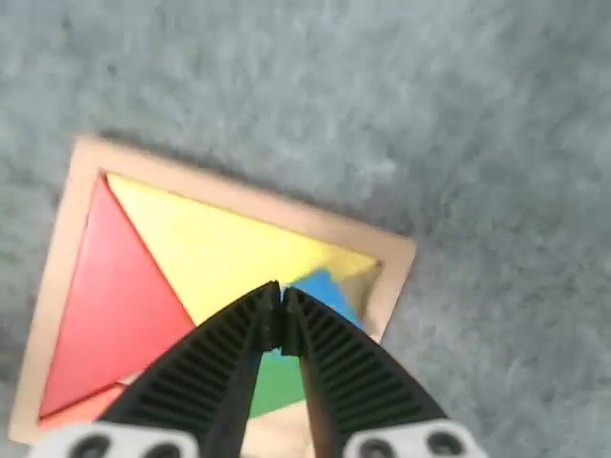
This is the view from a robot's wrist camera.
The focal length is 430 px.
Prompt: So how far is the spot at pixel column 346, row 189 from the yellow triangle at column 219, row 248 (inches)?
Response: 2.0

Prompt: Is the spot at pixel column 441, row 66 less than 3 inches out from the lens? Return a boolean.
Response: False

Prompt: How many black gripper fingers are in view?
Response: Two.

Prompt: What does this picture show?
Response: A black gripper is over a wooden-framed puzzle with colourful flat pieces, lying on a mottled grey surface.

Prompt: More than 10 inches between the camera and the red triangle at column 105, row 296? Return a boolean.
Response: False

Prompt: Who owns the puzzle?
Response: Can't tell from the photo.

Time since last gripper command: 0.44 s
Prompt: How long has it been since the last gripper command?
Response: 0.44 s

